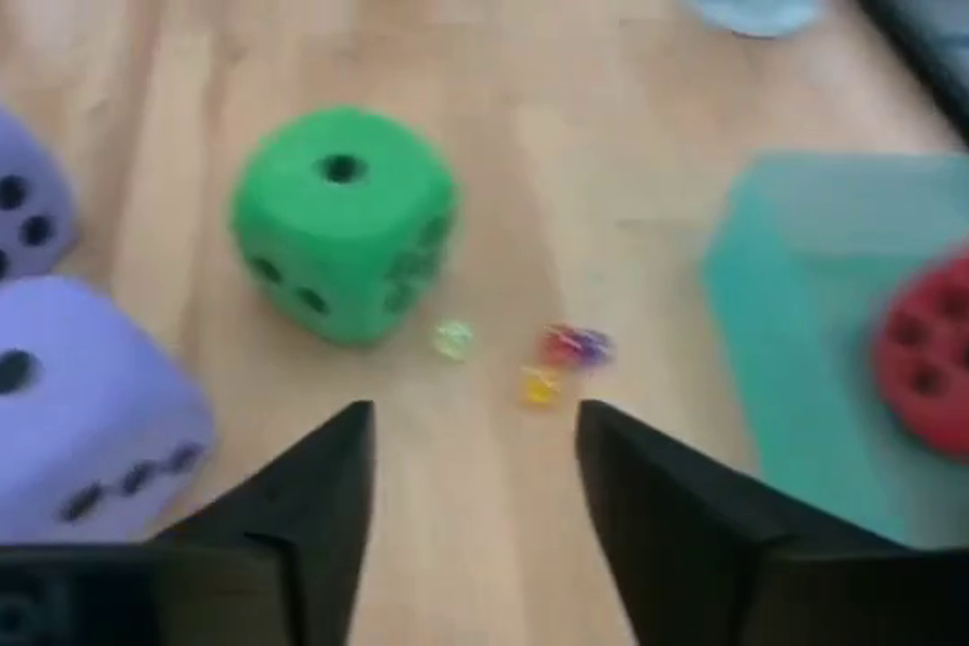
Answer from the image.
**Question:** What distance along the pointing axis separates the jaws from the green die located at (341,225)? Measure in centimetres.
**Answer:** Still 13.5 centimetres.

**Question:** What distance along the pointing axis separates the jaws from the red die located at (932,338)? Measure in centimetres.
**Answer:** Still 15.6 centimetres.

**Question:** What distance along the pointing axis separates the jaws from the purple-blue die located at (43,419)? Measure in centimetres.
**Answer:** Still 6.4 centimetres.

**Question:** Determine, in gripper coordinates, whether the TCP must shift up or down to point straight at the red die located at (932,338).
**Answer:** The gripper should go down.

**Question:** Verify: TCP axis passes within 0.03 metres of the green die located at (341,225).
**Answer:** No.

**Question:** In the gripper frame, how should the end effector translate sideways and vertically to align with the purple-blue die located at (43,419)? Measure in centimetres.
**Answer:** It's 12.9 centimetres left and 3.6 centimetres down.

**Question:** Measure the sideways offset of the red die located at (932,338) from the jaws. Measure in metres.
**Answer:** Just about 0.230 metres right.

